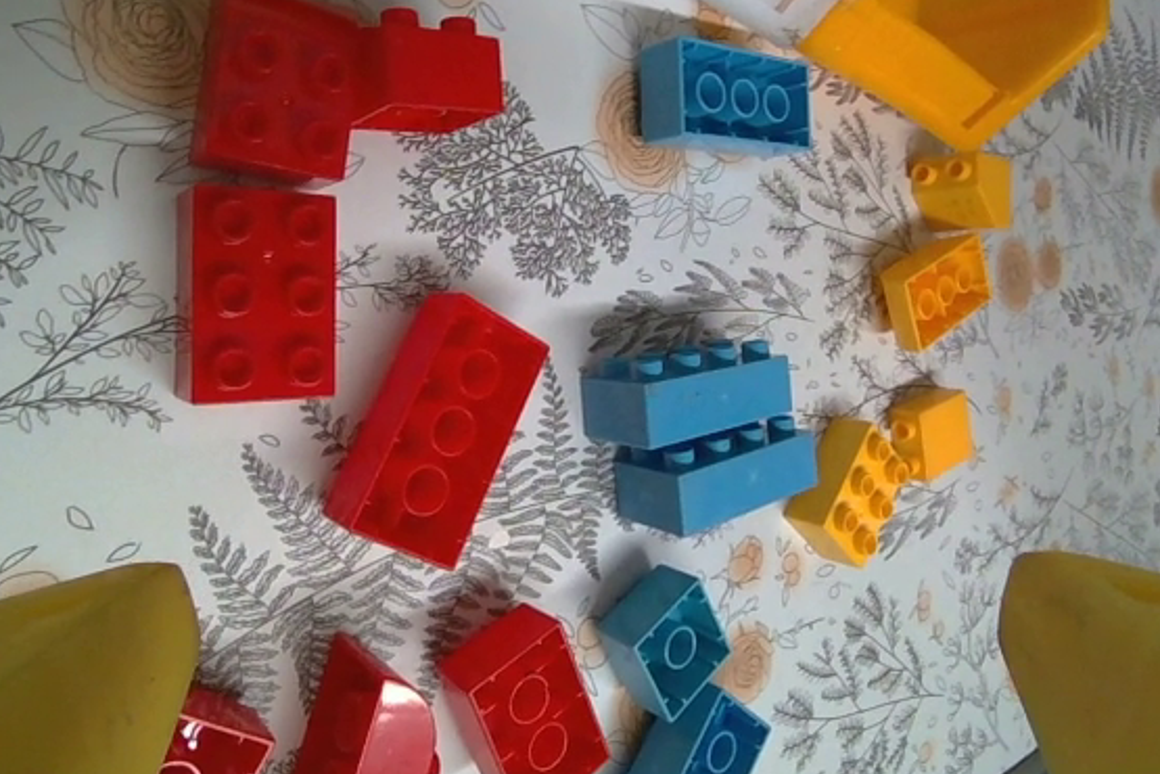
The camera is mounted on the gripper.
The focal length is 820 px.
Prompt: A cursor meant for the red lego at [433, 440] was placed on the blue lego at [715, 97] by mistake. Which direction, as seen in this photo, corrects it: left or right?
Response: Left.

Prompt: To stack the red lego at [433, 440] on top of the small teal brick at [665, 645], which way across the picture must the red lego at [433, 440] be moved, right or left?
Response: Right.

